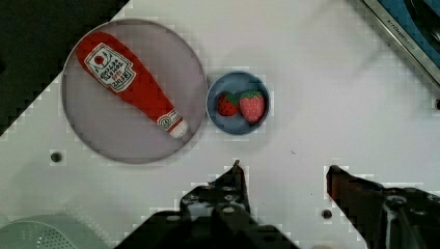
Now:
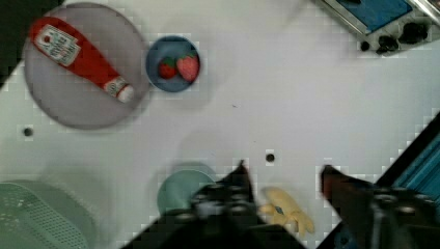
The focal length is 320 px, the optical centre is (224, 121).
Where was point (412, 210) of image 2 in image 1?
on the gripper
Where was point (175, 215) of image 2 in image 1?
on the gripper
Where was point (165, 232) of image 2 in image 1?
on the gripper
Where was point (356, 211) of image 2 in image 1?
on the gripper
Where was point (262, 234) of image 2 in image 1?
on the gripper
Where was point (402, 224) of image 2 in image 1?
on the gripper
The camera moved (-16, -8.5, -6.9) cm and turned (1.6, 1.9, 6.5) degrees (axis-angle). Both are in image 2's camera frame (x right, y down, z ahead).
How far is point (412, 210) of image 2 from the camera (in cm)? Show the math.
In image 1: it moves with the camera, so can't triangulate
Estimated depth ≈ 11.2 cm
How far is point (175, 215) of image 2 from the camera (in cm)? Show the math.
In image 1: it moves with the camera, so can't triangulate
Estimated depth ≈ 10.5 cm
